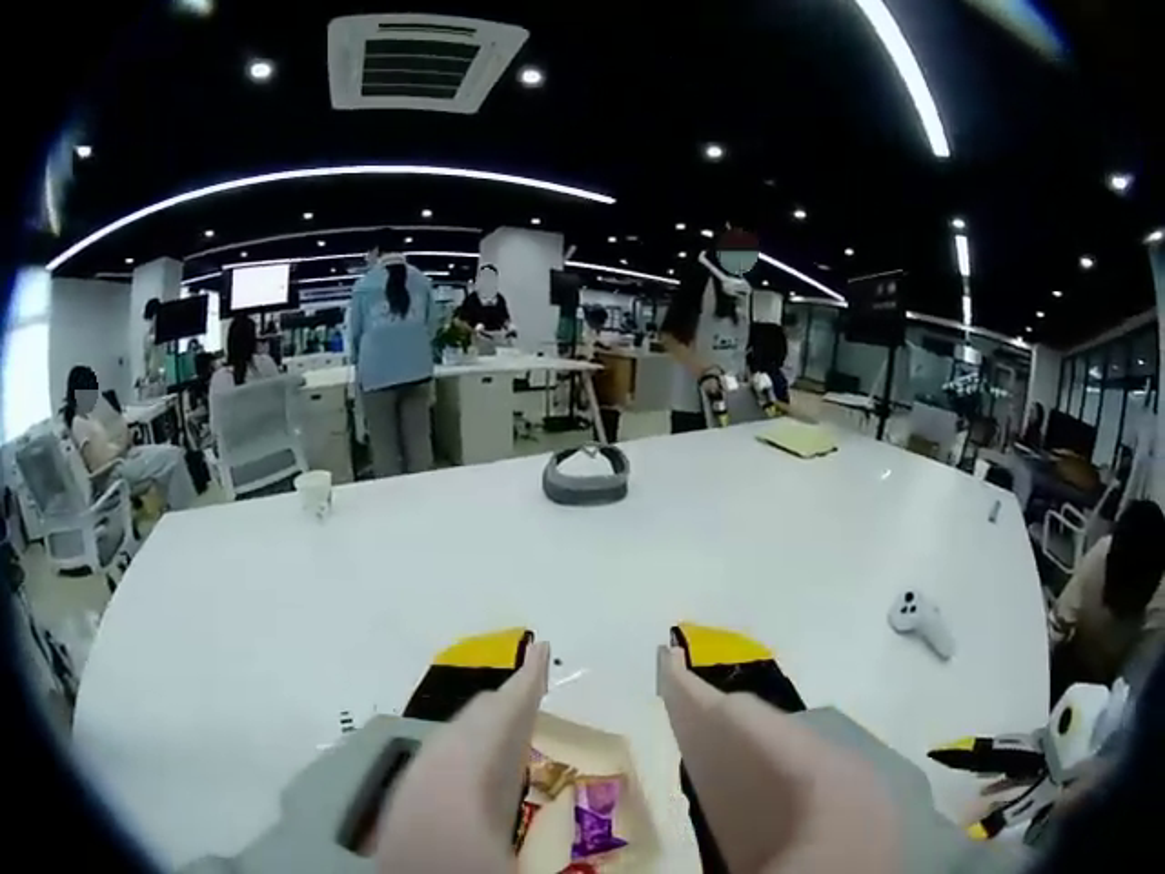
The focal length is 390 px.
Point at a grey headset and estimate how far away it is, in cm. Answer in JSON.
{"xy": [587, 477], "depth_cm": 71.7}
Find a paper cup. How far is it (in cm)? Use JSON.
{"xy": [314, 490], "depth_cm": 53.6}
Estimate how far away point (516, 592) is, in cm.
46.6
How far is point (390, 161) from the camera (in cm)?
226.7
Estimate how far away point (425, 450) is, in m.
2.018
